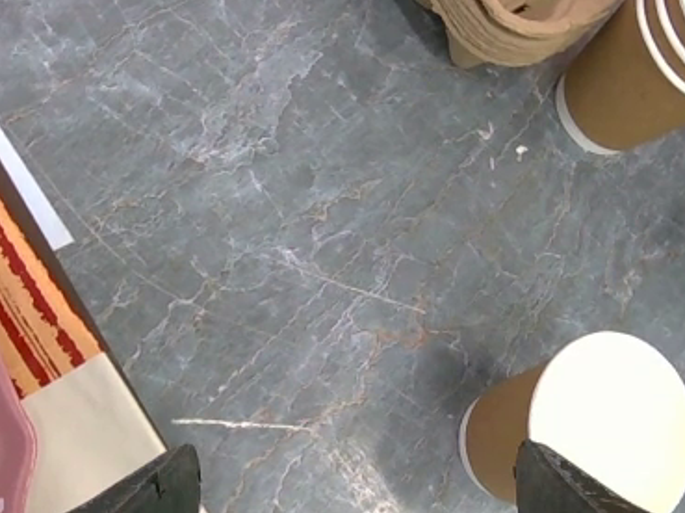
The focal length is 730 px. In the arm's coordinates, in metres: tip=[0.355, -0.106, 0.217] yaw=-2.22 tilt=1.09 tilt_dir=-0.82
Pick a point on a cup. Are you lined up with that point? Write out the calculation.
Cup: pixel (609, 406)
Where the gripper would land if it went straight down: (226, 485)
Offset right in the picture ≈ 0.152 m
Offset up in the picture ≈ 0.031 m
Picture right, in the arm's axes = (cos(yaw), sin(yaw)) = (cos(-2.22), sin(-2.22)) = (-0.605, -0.797)
Picture up, in the arm's axes = (-sin(yaw), cos(yaw)) = (0.797, -0.605)
Move = offset right * picture right + offset up * picture up = 0.152 * (-0.605, -0.797) + 0.031 * (0.797, -0.605) = (-0.067, -0.140) m
New position = tip + move = (0.355, -0.106) + (-0.067, -0.140) = (0.288, -0.246) m
Length of the move = sqrt((-0.067)^2 + (-0.140)^2) = 0.155 m
Lined up (within 0.02 m)? 0.155 >= 0.02, so no
